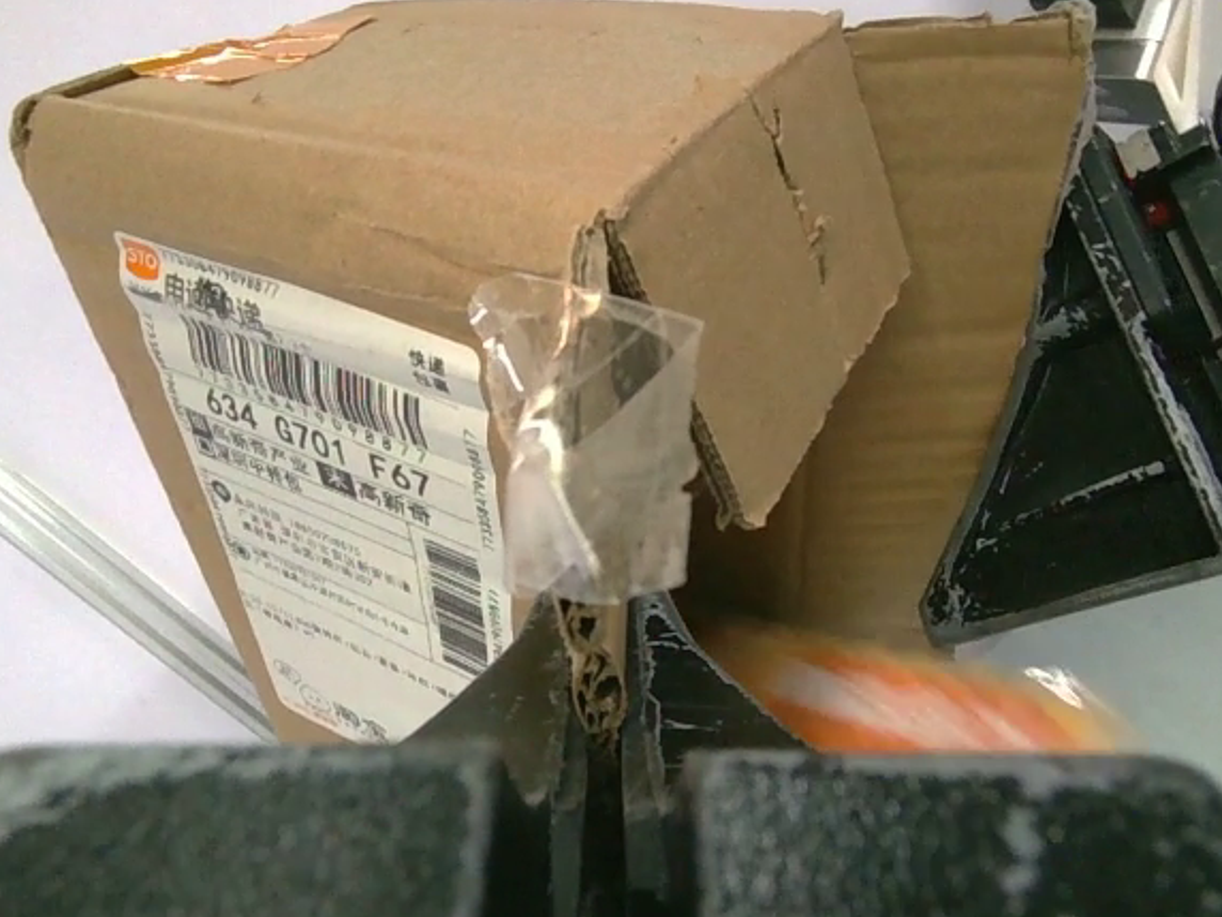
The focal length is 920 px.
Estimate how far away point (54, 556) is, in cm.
61.8
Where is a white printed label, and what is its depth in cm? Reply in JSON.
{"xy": [327, 398], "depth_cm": 14.5}
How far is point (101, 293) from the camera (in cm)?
16.3
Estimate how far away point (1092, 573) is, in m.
0.208
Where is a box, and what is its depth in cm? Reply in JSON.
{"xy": [302, 178], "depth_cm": 12.7}
